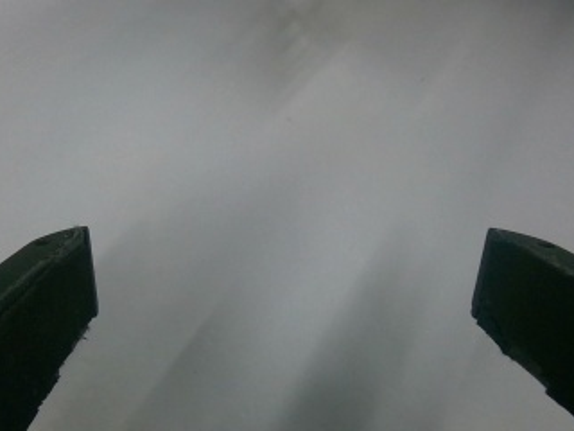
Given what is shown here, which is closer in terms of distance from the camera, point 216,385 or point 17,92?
point 216,385

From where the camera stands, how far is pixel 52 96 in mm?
179

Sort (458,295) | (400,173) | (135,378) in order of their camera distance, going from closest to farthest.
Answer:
(135,378) < (458,295) < (400,173)

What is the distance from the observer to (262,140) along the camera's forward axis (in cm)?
17.2

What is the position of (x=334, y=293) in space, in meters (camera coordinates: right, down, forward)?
(0.016, 0.028, 0.140)

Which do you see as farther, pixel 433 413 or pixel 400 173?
pixel 400 173

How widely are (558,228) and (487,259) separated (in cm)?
9.0

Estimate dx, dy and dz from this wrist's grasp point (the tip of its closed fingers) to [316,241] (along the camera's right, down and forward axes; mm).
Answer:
(12, 2, 35)

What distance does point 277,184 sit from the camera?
0.161 metres

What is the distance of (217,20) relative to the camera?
21.3cm

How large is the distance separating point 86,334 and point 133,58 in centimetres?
14.1

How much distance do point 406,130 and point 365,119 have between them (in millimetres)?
19

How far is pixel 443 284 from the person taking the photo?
0.473 feet

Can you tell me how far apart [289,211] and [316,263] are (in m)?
0.024

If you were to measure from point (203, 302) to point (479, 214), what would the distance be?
11.2 cm

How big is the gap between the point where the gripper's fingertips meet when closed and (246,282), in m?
0.033

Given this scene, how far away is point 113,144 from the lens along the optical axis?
0.546 feet

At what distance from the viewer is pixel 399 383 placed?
0.126 metres

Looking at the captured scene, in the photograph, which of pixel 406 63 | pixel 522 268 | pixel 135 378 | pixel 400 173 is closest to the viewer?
pixel 522 268

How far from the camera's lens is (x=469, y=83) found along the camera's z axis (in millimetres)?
196

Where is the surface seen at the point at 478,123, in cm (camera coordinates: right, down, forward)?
(8.5, -4.2, 18.4)

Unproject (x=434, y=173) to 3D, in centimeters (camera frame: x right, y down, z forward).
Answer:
(6.1, -1.8, 16.9)

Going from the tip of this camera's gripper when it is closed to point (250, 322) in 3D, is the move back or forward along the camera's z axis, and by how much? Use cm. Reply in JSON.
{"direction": "forward", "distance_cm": 1.9}

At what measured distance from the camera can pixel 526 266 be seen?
0.082 m

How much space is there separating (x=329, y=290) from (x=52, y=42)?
0.195 metres

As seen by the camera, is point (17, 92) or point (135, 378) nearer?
point (135, 378)

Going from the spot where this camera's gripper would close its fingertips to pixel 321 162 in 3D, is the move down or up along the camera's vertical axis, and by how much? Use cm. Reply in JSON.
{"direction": "up", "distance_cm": 3.0}
